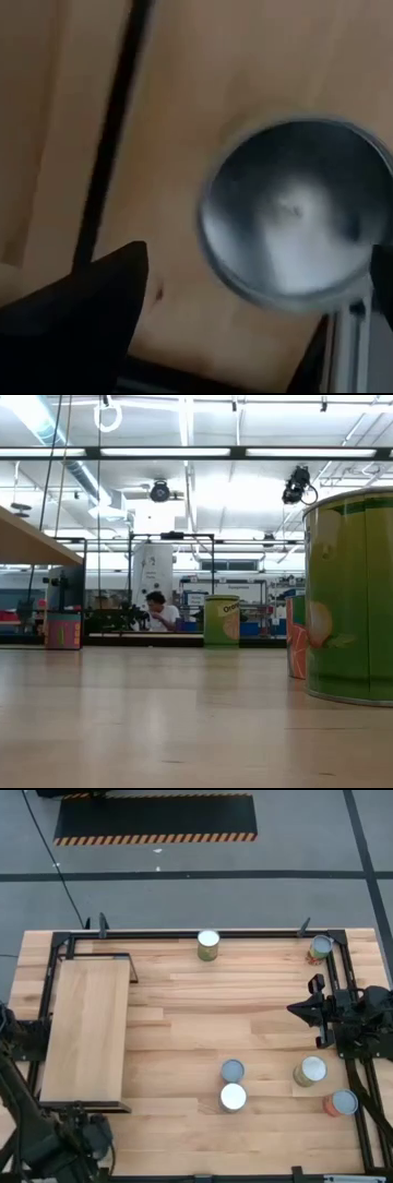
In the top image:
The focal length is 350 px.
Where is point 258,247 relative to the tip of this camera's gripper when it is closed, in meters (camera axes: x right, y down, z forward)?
(0.000, -0.002, 0.015)

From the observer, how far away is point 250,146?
0.114m

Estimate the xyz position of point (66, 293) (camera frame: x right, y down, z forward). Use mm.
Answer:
(-25, 19, 72)

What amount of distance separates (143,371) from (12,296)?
0.102m

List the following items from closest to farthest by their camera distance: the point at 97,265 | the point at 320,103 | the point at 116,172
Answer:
the point at 97,265 < the point at 320,103 < the point at 116,172

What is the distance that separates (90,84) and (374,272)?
0.573 ft

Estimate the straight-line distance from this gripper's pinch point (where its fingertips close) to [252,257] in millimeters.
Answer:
15

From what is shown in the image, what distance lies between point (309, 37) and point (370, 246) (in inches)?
4.81

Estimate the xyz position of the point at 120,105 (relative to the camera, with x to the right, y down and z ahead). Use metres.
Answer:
(-0.042, -0.051, 0.206)

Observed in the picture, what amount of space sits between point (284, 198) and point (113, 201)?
0.432ft

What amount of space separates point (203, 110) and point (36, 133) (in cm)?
9.8

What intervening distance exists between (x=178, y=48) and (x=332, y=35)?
8.3cm

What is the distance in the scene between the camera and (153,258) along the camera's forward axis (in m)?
0.232

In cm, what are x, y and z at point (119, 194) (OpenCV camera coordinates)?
(-4.6, -0.1, 22.1)

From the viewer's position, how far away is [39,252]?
0.238 metres

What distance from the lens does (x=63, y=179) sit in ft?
0.729

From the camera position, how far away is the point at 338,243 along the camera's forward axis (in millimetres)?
120

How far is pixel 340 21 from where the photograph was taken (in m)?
0.181

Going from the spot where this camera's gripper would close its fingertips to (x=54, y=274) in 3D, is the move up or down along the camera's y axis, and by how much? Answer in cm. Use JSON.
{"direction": "down", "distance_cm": 3.1}

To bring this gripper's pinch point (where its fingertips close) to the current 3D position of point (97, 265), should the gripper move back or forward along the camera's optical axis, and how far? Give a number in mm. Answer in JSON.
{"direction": "back", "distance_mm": 22}

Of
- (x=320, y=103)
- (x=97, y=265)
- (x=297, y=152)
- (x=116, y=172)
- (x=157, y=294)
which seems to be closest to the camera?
(x=97, y=265)

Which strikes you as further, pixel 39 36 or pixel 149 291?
pixel 149 291

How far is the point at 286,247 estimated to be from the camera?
123 mm

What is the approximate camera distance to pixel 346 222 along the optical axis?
118mm

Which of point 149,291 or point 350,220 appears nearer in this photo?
point 350,220

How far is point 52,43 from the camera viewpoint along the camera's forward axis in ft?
0.656

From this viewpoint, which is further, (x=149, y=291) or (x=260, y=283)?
(x=149, y=291)
